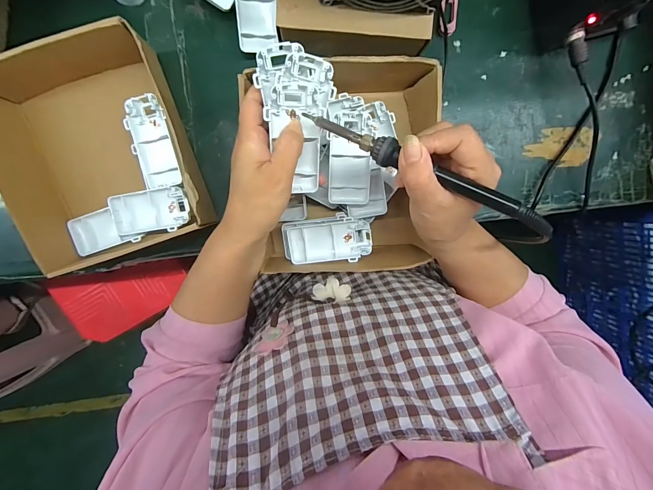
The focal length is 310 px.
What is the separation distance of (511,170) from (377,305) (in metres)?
0.26

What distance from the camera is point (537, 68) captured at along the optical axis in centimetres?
39.3

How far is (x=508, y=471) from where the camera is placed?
0.18m

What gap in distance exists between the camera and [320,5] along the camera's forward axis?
12.59 inches

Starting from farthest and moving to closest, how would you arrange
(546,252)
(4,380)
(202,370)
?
1. (546,252)
2. (4,380)
3. (202,370)

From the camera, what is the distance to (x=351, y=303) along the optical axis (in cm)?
31.1

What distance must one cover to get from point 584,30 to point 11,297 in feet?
4.58

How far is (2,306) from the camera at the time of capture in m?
0.90

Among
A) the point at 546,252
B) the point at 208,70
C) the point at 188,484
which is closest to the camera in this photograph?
the point at 188,484

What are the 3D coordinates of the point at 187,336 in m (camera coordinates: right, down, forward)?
(-0.144, 0.094, 0.324)

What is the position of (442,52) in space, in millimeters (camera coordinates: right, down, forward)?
(136, -226, 367)

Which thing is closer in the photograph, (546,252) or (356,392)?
(356,392)

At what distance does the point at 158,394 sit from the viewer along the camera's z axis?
1.002ft

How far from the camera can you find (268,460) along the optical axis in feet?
0.69

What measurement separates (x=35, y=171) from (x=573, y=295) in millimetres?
1509

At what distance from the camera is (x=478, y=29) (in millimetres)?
378

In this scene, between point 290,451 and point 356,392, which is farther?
point 356,392

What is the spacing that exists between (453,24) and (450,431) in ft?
1.39

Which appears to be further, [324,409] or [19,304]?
[19,304]

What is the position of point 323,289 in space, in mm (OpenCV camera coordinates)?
(-3, 44, 308)

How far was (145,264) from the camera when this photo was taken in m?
0.67

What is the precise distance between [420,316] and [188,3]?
16.92 inches

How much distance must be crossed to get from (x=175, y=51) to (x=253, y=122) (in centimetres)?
19.4
